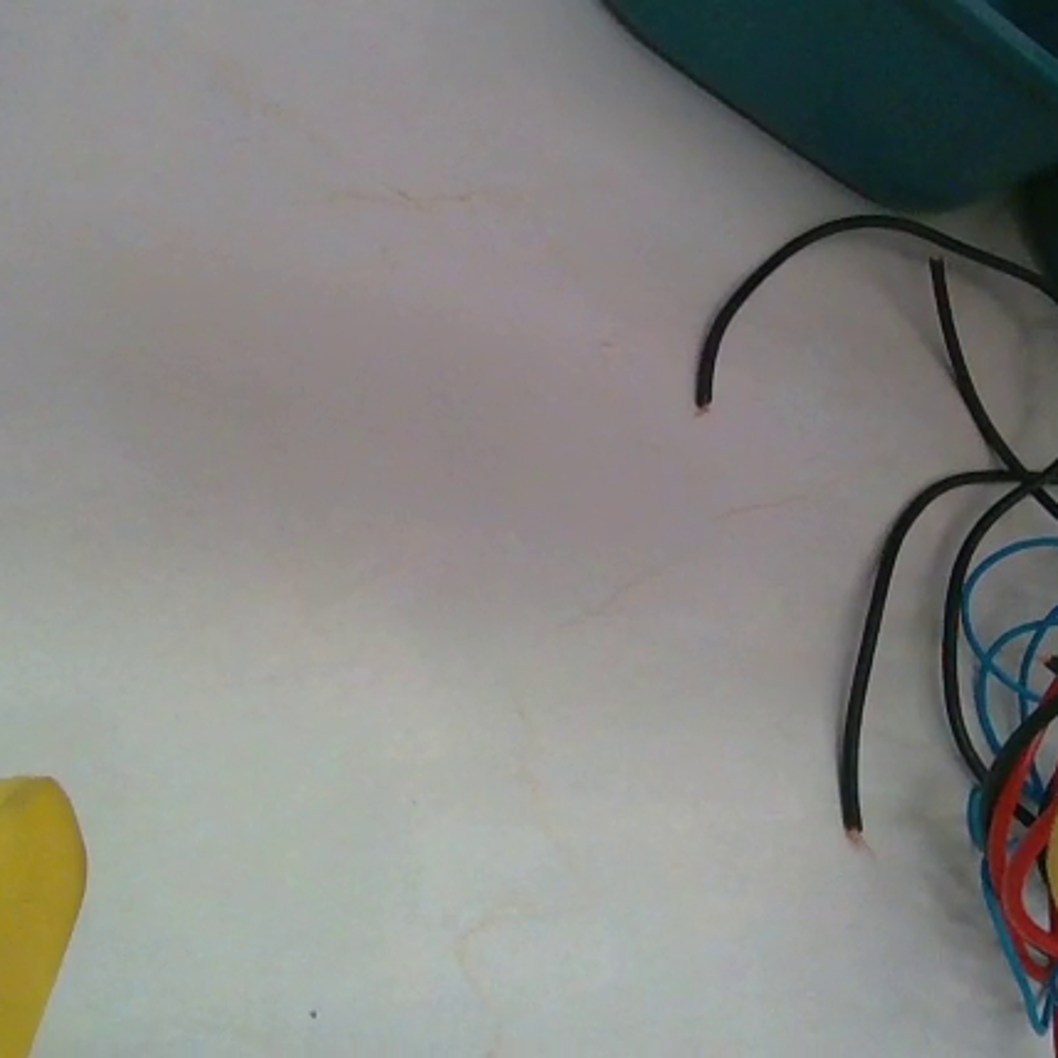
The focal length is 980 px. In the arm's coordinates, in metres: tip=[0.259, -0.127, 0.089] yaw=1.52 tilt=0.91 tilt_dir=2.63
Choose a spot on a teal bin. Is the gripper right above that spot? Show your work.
Teal bin: pixel (938, 33)
Going straight down, the gripper lands at: (333, 819)
Gap right in the picture: about 0.097 m
Gap up in the picture: about 0.150 m
Picture right, in the arm's axes = (cos(yaw), sin(yaw)) = (cos(1.52), sin(1.52)) = (0.051, 0.999)
Picture up, in the arm's axes = (-sin(yaw), cos(yaw)) = (-0.999, 0.051)
Move = gap right * picture right + gap up * picture up = 0.097 * (0.051, 0.999) + 0.150 * (-0.999, 0.051) = (-0.145, 0.105) m
Target = tip + move = (0.259, -0.127) + (-0.145, 0.105) = (0.114, -0.022) m
Length of the move = sqrt((-0.145)^2 + 0.105^2) = 0.179 m
Lined up (within 0.02 m)? 0.179 >= 0.02, so no
